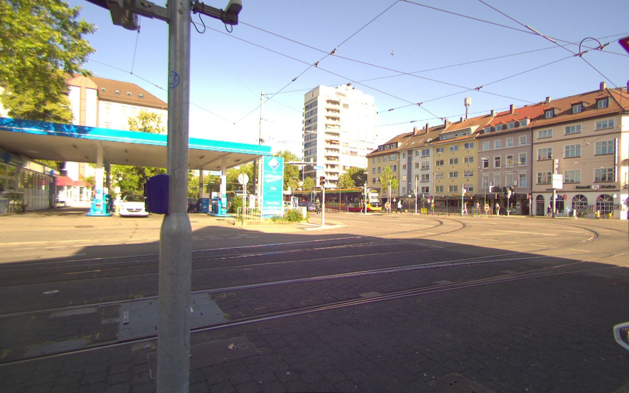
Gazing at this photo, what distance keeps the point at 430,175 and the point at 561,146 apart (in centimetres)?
2568

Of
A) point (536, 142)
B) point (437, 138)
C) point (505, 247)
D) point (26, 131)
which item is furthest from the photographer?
point (437, 138)

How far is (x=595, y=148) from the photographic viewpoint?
4782 centimetres

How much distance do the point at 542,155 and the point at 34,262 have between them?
64343 millimetres

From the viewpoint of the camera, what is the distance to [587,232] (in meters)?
15.2

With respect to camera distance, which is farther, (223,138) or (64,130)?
(223,138)

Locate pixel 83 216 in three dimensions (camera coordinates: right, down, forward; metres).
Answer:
(-13.09, 0.97, 18.08)

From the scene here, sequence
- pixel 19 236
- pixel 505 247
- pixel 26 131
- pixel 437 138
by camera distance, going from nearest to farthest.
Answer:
pixel 505 247
pixel 19 236
pixel 26 131
pixel 437 138

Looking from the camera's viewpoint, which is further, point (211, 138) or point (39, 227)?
point (211, 138)

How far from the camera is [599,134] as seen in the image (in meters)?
46.8

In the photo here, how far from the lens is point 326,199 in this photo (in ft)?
172

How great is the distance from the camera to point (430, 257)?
307 inches

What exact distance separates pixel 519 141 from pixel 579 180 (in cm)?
1273

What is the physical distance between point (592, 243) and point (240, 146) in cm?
1985

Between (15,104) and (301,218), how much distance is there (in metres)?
44.6

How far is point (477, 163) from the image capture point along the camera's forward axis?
208 feet

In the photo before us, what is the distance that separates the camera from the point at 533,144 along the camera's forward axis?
54581 mm

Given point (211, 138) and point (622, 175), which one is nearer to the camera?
point (211, 138)

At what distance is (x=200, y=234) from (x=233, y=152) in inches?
500

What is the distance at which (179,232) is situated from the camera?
1392 centimetres

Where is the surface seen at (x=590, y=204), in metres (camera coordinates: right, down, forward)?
(40.23, 0.82, 47.44)

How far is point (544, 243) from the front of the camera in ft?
35.3

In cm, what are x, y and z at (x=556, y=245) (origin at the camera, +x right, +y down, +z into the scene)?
(765, 144, 1029)
